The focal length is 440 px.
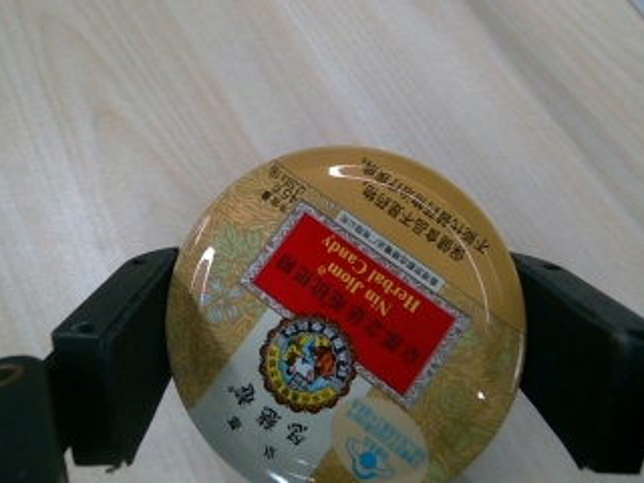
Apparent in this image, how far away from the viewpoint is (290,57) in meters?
0.142

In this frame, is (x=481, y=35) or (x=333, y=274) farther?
(x=481, y=35)

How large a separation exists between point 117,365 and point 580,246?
0.127 meters

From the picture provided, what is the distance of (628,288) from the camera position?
0.130 metres

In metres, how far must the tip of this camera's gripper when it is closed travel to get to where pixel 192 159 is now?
0.056

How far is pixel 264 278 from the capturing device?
73mm

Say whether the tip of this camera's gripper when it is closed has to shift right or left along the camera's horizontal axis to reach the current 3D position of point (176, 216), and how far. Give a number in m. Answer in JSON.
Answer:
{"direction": "left", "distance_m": 0.045}

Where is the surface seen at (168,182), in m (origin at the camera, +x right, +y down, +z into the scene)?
(-0.047, -0.018, 0.131)

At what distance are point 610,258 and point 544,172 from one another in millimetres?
31

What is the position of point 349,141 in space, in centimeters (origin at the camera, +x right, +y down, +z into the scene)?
(0.8, -3.1, 13.6)

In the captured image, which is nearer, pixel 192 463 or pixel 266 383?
pixel 266 383

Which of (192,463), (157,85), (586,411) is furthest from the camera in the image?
(157,85)

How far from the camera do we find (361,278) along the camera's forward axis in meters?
0.074

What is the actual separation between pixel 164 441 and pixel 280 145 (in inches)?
3.57

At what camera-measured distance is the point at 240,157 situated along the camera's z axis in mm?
134

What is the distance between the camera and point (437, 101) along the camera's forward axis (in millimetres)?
140

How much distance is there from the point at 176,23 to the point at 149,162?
1.98 inches

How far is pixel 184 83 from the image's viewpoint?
138 mm

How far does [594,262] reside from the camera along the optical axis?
13.1cm

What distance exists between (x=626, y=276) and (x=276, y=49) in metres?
0.126

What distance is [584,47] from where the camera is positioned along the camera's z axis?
0.147 meters

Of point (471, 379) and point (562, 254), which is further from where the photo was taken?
point (562, 254)

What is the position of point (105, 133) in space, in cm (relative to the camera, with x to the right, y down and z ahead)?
(-6.8, -3.4, 13.3)

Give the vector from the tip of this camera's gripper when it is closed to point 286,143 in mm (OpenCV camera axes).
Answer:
(-12, -37, 22)

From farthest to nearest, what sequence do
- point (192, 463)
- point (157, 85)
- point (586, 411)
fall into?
point (157, 85) > point (192, 463) > point (586, 411)

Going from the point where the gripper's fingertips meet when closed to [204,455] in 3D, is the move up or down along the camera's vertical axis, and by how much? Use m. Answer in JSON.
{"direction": "down", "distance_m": 0.051}

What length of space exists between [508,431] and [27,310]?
0.138m
